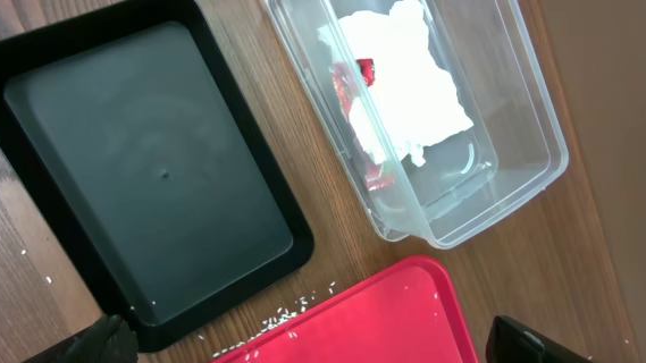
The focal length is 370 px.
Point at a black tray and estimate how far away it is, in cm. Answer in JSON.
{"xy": [105, 96], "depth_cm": 32.8}
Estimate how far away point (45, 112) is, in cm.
31.4
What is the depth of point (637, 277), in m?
0.564
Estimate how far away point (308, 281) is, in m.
0.393
